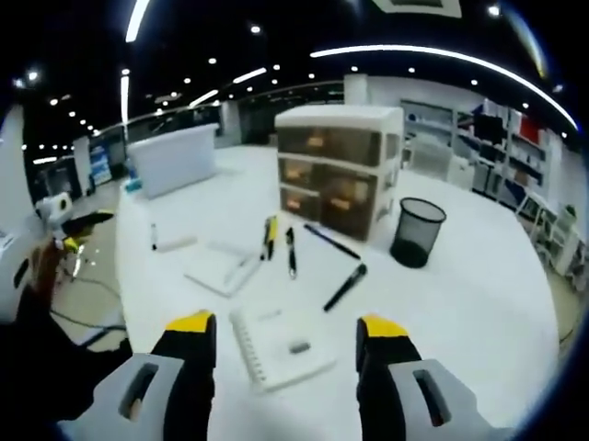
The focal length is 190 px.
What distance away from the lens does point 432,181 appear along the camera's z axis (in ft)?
2.382

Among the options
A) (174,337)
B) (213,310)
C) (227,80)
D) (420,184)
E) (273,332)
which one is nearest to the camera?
(174,337)

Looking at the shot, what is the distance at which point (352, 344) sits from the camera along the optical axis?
0.620ft

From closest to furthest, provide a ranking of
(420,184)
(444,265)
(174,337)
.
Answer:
1. (174,337)
2. (444,265)
3. (420,184)

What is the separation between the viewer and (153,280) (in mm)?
276

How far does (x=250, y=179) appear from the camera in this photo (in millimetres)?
735

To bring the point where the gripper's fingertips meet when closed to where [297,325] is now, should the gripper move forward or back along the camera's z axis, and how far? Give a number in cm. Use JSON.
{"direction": "forward", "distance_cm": 7.8}

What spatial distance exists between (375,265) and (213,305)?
259 millimetres

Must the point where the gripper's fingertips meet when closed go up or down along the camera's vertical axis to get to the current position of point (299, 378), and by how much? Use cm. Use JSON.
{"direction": "down", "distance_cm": 9.7}

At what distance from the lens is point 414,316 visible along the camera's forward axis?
20.5 cm

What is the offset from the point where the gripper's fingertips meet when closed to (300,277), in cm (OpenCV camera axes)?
(0.5, 2.1, 16.1)

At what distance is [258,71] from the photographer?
3821 mm

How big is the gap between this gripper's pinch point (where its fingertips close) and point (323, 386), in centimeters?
11.1

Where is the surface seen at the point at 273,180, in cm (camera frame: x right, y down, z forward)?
(-6.0, -17.7, 70.8)

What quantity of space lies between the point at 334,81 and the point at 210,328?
5.888 meters

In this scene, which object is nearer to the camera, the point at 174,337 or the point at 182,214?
the point at 174,337

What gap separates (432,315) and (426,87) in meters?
5.435

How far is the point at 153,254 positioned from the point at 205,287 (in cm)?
18.3

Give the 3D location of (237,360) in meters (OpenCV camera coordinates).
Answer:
(-0.058, 0.149, 0.176)

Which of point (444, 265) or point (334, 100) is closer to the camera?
point (444, 265)

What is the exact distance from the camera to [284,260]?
0.325m

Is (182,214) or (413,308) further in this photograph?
(182,214)

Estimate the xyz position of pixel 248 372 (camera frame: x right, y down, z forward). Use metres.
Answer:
(-0.045, 0.156, 0.164)

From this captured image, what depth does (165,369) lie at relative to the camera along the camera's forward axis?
0.045 m

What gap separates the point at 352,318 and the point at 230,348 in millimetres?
154

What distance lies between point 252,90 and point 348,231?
6508 mm

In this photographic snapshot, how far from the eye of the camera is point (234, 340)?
19.8 centimetres
